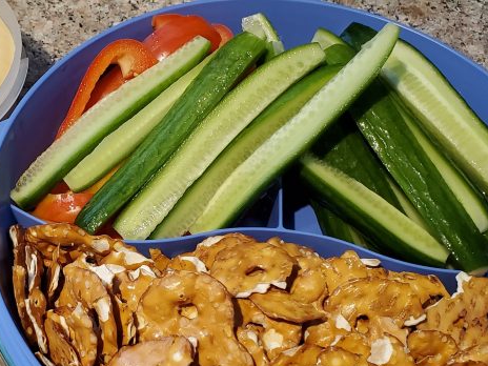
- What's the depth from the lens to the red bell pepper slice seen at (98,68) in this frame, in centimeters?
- Its depth is about 45.2cm.
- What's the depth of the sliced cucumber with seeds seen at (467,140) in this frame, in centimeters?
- Its depth is about 43.0cm.
